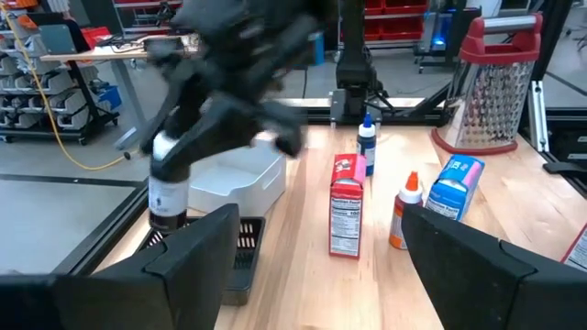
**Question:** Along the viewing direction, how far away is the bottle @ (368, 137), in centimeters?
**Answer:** About 51.5 centimeters

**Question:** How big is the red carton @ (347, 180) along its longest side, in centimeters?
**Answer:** About 13.6 centimeters

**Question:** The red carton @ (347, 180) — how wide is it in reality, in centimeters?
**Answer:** About 3.7 centimeters

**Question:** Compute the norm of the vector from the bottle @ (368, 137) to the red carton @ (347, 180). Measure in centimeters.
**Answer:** About 19.7 centimeters

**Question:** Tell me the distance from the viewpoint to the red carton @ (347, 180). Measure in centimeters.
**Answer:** About 34.2 centimeters

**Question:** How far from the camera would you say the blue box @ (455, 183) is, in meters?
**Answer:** About 0.321 meters

